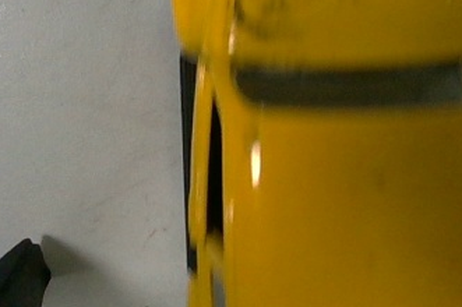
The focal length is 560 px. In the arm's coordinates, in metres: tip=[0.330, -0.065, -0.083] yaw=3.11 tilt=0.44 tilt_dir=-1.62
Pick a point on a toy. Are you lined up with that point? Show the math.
Toy: pixel (346, 145)
Going straight down, the gripper lands at: (243, 248)
Gap right in the picture ≈ 0.008 m
Gap up in the picture ≈ 0.022 m
Picture right, in the arm's axes = (cos(yaw), sin(yaw)) = (cos(3.11), sin(3.11)) = (-1.000, 0.032)
Picture up, in the arm's axes = (-sin(yaw), cos(yaw)) = (-0.032, -1.000)
Move = gap right * picture right + gap up * picture up = 0.008 * (-1.000, 0.032) + 0.022 * (-0.032, -1.000) = (-0.009, -0.022) m
Target = tip + move = (0.330, -0.065) + (-0.009, -0.022) = (0.321, -0.087) m
Length of the move = sqrt((-0.009)^2 + (-0.022)^2) = 0.024 m
Lined up (within 0.02 m)? 0.024 >= 0.02, so no
